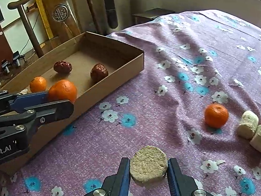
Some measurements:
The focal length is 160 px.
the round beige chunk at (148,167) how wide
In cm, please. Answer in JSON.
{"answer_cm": 3}
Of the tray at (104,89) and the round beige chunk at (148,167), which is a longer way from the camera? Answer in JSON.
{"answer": "tray"}
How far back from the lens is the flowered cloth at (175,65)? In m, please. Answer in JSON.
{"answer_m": 0.29}
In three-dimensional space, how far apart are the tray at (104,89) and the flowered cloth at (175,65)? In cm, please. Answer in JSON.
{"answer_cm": 14}
